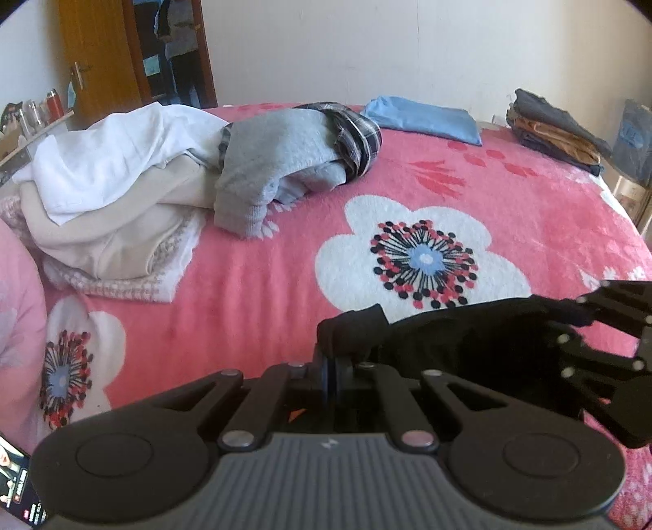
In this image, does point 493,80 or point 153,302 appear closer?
point 153,302

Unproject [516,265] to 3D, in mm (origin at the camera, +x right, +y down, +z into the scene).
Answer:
(229, -14, 327)

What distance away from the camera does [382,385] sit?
0.288 feet

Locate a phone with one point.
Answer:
[16, 485]

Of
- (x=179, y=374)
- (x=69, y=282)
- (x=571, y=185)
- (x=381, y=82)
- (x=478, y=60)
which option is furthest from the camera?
(x=381, y=82)

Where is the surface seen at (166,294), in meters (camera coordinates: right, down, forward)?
(-0.182, 0.019, 0.312)

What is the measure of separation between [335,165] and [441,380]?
36.6cm

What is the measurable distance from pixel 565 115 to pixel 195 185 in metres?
0.880

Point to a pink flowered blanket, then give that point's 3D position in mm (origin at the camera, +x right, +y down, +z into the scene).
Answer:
(245, 294), at (-89, 18, 318)

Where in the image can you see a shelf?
(47, 129)

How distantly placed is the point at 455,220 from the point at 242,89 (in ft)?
5.887

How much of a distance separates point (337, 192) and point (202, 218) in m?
0.200

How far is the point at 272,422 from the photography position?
0.067 metres

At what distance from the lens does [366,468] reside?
0.168 ft

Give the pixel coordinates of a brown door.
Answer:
(98, 53)

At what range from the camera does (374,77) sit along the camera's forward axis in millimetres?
1343

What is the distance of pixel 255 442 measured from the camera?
58 millimetres

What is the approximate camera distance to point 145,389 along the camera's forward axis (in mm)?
243

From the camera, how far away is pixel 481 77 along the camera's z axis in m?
1.136

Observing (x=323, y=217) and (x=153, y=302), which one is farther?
(x=323, y=217)

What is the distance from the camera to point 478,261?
0.336 metres
